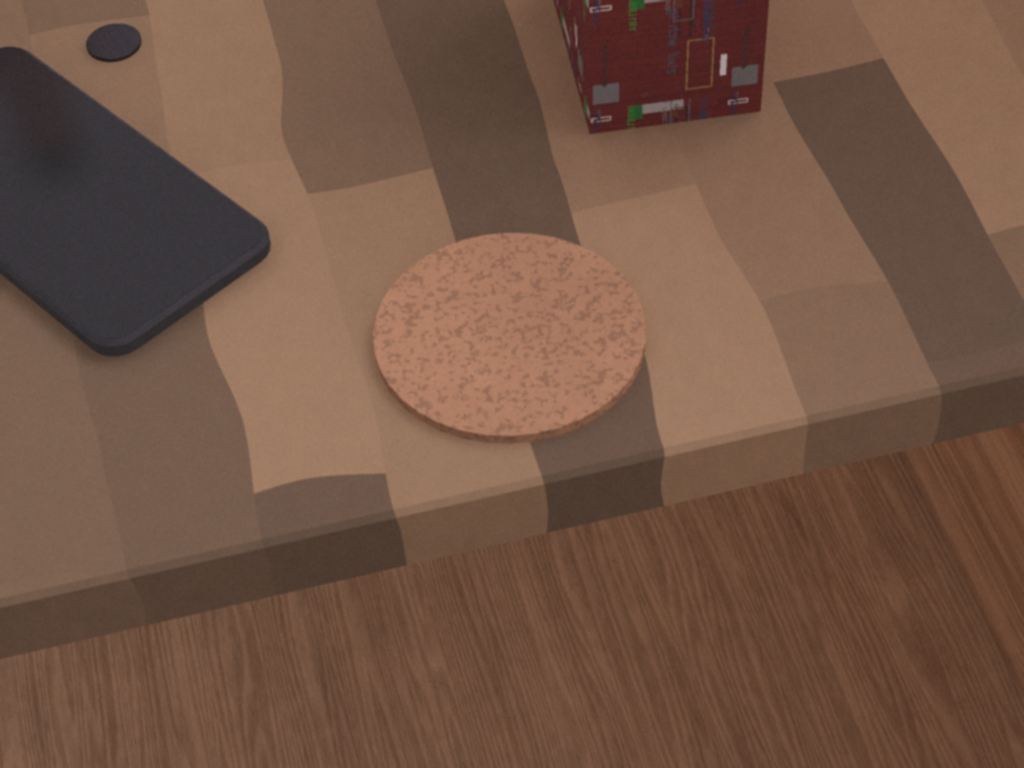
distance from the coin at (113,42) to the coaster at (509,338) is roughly 22.1 centimeters
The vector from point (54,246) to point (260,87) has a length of 11.0 centimeters.
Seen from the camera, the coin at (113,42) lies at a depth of 78.5 centimeters.
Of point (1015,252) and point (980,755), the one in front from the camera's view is point (1015,252).
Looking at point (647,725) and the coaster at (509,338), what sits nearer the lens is the coaster at (509,338).
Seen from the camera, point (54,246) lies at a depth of 70.5 centimeters.
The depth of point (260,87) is 76.8 centimeters.
